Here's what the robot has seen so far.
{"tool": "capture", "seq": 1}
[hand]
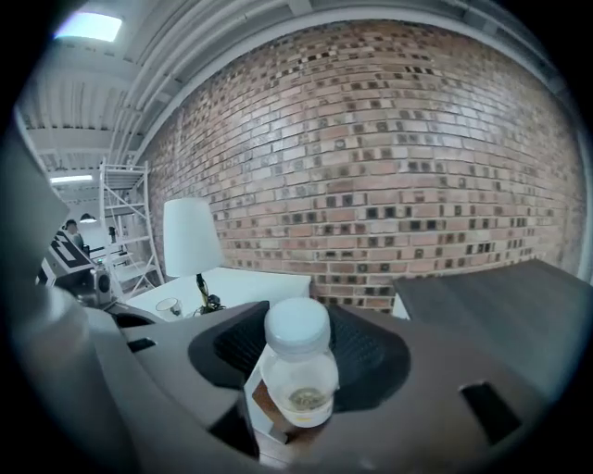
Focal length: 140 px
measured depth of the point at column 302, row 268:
69 cm.
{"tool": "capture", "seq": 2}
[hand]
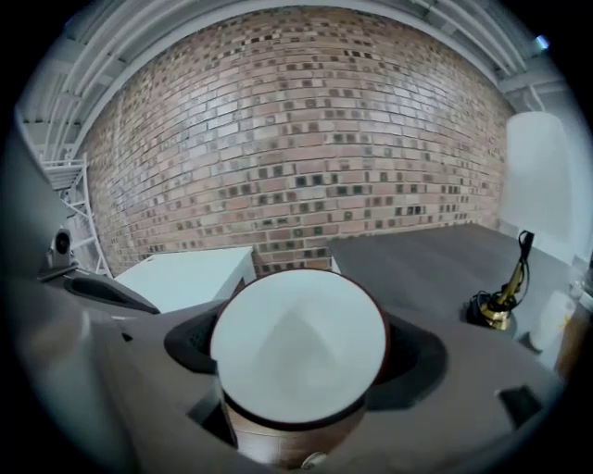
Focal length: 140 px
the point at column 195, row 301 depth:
32 cm.
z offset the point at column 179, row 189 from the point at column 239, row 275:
8 cm.
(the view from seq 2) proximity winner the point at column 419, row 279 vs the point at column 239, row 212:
The point at column 419, row 279.
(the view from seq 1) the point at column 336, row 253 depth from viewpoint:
62 cm.
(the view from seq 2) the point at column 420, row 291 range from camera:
27 cm.
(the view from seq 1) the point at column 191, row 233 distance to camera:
27 cm.
